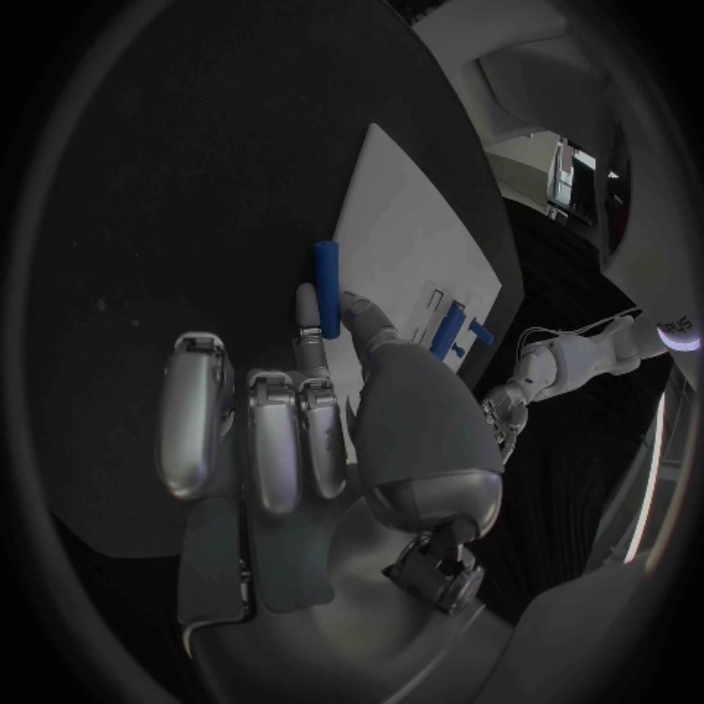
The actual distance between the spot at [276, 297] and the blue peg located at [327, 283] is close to 3.4 cm.
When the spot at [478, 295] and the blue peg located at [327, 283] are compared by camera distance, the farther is the spot at [478, 295].
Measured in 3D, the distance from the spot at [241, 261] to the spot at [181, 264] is 3.4 cm.
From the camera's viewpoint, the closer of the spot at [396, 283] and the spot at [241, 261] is the spot at [241, 261].
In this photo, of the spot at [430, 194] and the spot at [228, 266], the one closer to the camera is the spot at [228, 266].
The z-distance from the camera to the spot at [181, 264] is 7.9 cm.
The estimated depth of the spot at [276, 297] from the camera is 11.9 cm.
